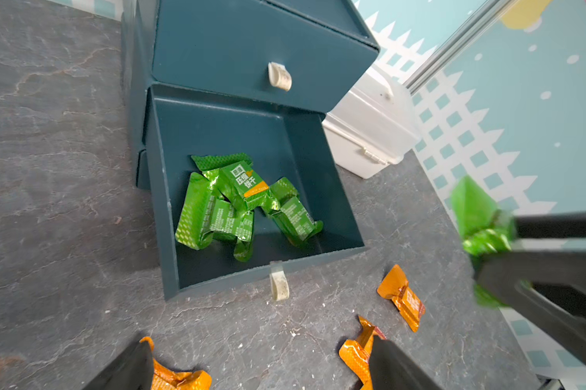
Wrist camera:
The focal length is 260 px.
Report the drawer at (221, 34)'s offset above or below the gripper's aim line in the gripper frame. A rough figure will do.
Answer:
Up 11 centimeters.
Report the depth value at the drawer at (221, 34). A rough figure will do.
Answer:
About 18 centimeters.
